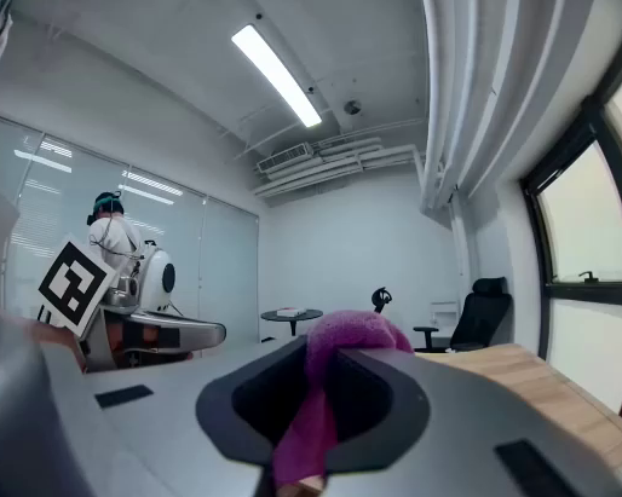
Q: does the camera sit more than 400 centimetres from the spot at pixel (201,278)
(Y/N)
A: N
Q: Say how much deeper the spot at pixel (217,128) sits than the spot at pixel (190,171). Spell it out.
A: thirty-four centimetres
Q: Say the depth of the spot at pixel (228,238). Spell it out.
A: two hundred sixty-one centimetres
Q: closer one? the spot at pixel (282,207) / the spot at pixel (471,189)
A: the spot at pixel (471,189)
